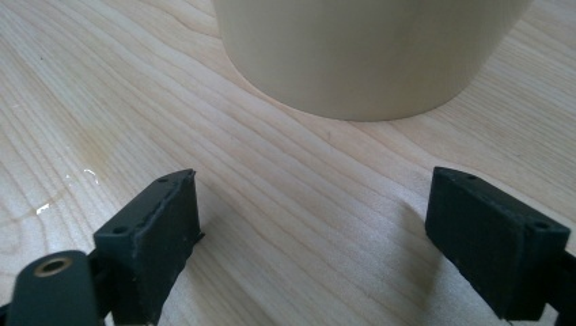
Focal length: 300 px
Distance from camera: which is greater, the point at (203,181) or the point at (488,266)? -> The point at (203,181)
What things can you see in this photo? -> I can see two gripper fingers, the lower part of a rounded beige object, and a wood-grain surface with a small shiny wet-looking mark on it.
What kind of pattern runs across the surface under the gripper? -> It has a pale wood-grain pattern with thin, flowing lines.
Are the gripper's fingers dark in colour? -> Yes, they're black.
